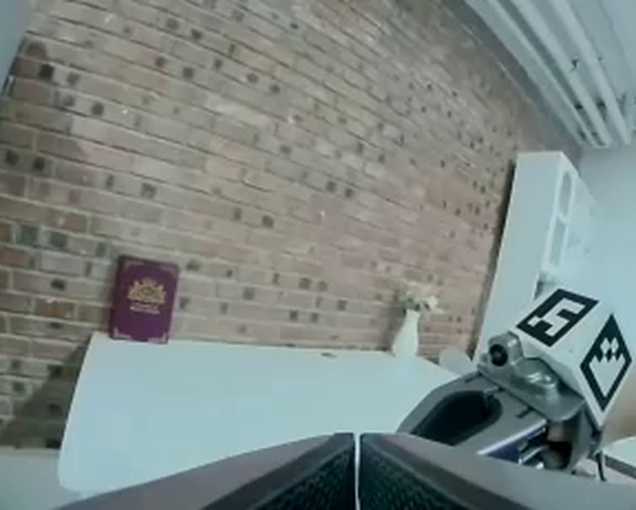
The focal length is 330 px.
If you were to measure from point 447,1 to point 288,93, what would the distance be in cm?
103.2

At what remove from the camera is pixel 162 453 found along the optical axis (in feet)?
1.39

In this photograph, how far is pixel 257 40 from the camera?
2.993ft

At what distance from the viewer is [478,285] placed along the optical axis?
5.394 ft

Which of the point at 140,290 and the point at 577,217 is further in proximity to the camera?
the point at 577,217

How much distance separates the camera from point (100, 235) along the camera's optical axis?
0.78 metres

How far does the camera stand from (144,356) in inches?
29.21

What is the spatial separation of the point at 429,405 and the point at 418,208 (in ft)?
3.91

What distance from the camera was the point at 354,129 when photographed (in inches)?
44.41

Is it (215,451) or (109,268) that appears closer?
(215,451)

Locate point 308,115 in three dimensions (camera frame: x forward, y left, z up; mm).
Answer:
(1032, 36, 446)

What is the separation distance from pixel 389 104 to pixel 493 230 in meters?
0.93

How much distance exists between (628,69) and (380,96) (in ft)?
6.94

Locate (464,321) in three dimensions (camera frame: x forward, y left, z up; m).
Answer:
(1.623, -0.766, -0.346)

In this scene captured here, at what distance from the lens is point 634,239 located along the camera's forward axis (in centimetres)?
186.3

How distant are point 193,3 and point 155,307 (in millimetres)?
847

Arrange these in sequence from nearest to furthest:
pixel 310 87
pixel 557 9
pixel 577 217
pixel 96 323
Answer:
pixel 96 323 < pixel 310 87 < pixel 557 9 < pixel 577 217

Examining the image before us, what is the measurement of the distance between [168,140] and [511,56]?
1.90m

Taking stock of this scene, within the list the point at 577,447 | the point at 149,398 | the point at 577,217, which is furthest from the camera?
the point at 577,217

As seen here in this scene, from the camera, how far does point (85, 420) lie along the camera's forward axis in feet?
1.42

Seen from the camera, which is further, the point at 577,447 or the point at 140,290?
the point at 140,290

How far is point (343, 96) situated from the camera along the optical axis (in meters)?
1.09

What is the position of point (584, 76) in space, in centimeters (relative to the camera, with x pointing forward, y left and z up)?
(153.4, -157.9, 111.2)
